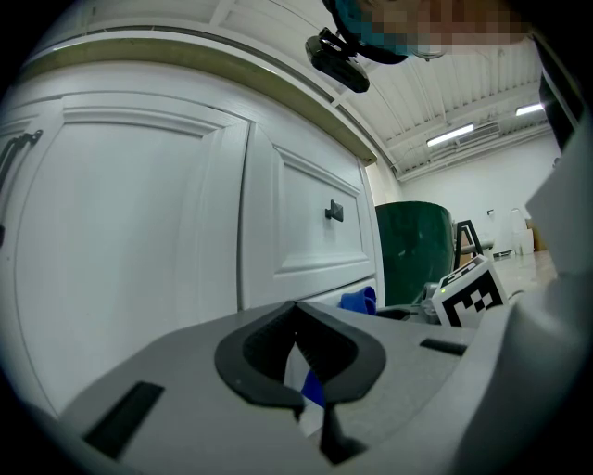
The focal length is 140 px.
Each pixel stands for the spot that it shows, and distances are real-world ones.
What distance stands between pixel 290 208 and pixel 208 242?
0.104 metres

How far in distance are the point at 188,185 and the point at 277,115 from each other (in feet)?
0.616

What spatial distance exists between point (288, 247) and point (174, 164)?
14.8 cm

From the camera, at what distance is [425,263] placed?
475mm

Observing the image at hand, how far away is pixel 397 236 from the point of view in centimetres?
55.9

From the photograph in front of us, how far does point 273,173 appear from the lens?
16.3cm

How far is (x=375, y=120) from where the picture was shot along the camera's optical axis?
7.159ft

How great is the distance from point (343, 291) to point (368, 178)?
0.327 m

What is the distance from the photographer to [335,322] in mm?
73

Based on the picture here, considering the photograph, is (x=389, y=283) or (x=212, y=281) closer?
(x=212, y=281)

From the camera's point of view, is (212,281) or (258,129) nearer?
(212,281)

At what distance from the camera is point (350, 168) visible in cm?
30.7

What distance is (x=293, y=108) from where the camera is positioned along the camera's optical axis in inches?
8.47

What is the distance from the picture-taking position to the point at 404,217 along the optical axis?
547 millimetres

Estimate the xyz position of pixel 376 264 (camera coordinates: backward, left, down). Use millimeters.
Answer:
(-303, -187, 71)

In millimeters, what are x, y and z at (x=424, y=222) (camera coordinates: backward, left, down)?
(-492, -560, -57)

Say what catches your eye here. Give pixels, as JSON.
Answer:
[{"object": "cabinet door", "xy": [129, 242]}]
